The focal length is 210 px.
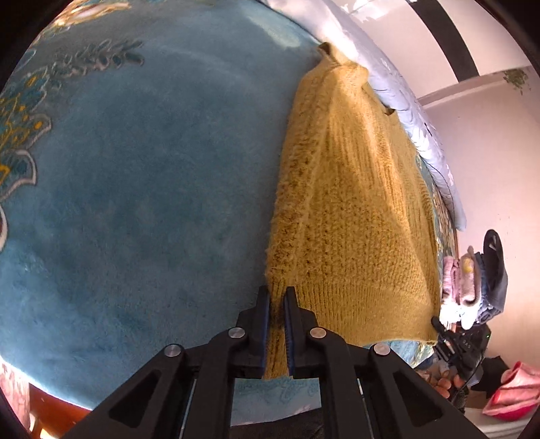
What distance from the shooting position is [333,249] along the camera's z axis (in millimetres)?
163

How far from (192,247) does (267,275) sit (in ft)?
0.16

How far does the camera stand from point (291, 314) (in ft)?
0.30

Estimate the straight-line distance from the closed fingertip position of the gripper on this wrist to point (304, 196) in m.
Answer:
0.07

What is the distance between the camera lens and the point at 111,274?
84mm

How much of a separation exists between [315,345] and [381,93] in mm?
567

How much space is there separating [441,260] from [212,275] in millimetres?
678

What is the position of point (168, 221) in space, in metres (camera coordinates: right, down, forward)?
(-0.059, -0.009, 0.108)

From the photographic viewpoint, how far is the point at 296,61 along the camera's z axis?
217 mm

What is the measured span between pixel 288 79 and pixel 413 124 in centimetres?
47.4

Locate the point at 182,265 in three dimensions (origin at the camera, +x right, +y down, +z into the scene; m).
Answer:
(-0.051, 0.016, 0.109)

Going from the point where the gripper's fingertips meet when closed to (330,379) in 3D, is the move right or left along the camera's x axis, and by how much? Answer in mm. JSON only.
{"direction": "right", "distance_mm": 18}

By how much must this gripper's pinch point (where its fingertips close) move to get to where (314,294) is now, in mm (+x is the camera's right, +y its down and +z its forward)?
(31, 8, 18)

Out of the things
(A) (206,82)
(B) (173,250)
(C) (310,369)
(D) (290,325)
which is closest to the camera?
(C) (310,369)

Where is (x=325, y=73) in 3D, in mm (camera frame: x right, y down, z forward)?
(64, -199, 188)

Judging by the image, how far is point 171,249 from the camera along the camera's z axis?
0.11m

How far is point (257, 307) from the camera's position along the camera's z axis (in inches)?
3.73

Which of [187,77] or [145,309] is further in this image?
[187,77]

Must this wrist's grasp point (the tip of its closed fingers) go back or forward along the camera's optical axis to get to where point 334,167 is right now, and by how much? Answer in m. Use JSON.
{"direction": "forward", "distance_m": 0.050}

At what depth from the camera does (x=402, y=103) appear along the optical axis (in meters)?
0.40

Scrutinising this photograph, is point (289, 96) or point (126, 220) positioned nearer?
point (126, 220)

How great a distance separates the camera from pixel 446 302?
0.45 meters

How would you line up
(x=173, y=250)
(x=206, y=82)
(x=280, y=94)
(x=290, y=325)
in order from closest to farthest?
(x=290, y=325), (x=173, y=250), (x=206, y=82), (x=280, y=94)

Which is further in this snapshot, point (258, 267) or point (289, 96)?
point (289, 96)

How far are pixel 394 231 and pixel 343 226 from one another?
8.9 centimetres

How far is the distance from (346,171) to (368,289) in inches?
4.56

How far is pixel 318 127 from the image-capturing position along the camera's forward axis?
159 millimetres
